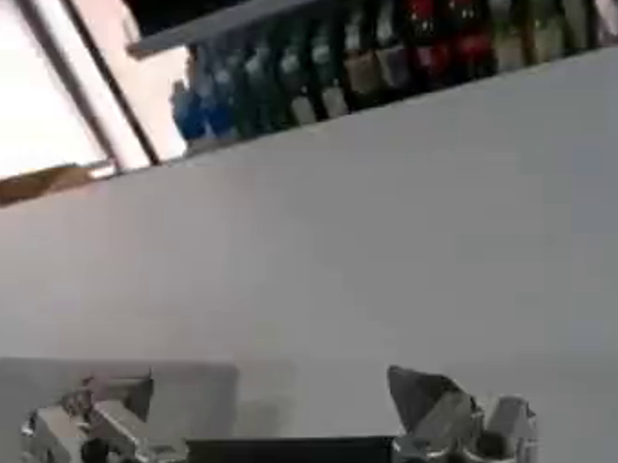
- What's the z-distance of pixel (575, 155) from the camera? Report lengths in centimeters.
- approx. 39.4 cm
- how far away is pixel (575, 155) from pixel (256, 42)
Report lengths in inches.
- approx. 46.7 in
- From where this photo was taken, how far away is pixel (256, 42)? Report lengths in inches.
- approx. 57.8 in
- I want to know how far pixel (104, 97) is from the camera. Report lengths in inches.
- approx. 87.2 in
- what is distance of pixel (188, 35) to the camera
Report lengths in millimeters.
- approx. 1335 mm
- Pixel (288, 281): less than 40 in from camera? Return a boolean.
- true
